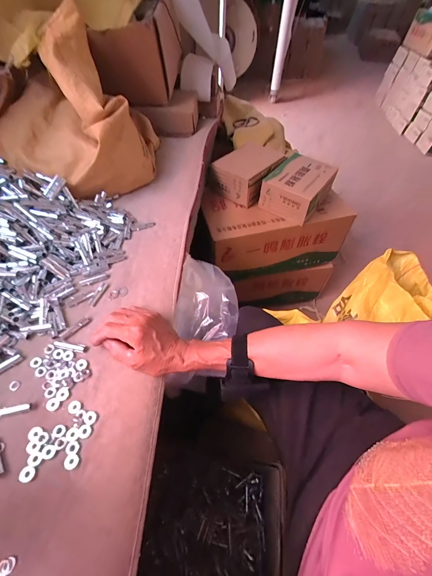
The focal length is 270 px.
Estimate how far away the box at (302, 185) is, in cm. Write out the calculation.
Opposite edges: (309, 157), (282, 218)
Physical span ≈ 17.2 cm
Span in the image = sqrt((309 - 282)^2 + (218 - 157)^2) = 67 px
Distance from the camera = focal length * physical span / span in the image = 270 * 17.2 / 67 = 69.3 cm
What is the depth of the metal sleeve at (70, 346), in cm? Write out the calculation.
Opposite edges: (53, 344), (87, 349)
Physical span ≈ 5.0 cm
Span in the image = sqrt((87 - 53)^2 + (349 - 344)^2) = 34 px
Distance from the camera = focal length * physical span / span in the image = 270 * 5.0 / 34 = 39.7 cm
